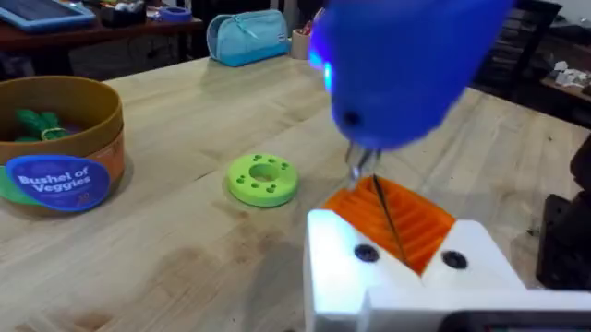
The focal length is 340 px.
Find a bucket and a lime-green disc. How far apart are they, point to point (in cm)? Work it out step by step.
Bucket: at (62, 171), depth ≈ 31.4 cm
Lime-green disc: at (261, 178), depth ≈ 44.3 cm
Gap across the image ≈ 17.5 cm
Depth gap = 44.3 − 31.4 = 12.9 cm
Straight-line distance = √(gap across the image² + depth gap²) = √(17.5² + 12.9²) = 21.7 cm
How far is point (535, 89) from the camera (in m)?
1.65
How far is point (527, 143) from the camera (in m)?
0.67
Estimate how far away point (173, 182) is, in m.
0.42
